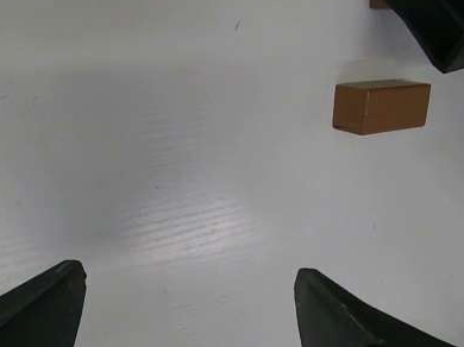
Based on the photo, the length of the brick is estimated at 6.6 centimetres.
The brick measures 3.3 centimetres across.
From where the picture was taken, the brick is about 30.2 centimetres away.
